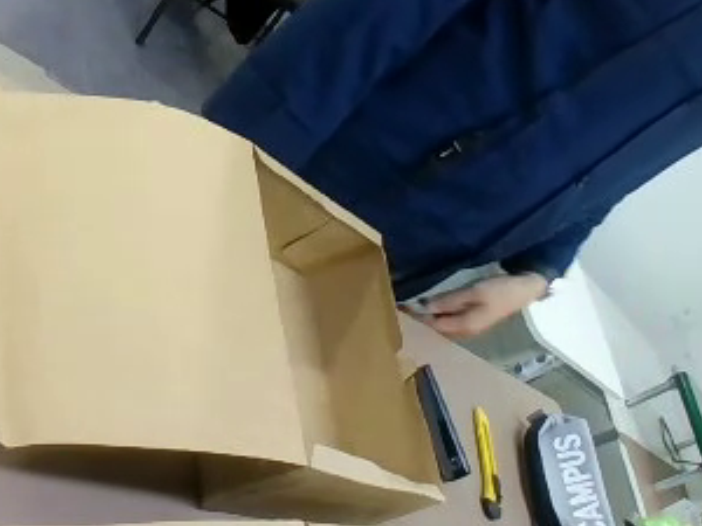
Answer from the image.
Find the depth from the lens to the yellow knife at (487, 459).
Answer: about 36.5 in
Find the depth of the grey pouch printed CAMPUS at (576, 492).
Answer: about 40.6 in
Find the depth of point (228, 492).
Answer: about 20.2 in
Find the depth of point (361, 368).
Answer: about 27.4 in
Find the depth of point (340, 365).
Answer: about 27.8 in
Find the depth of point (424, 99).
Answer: about 31.7 in
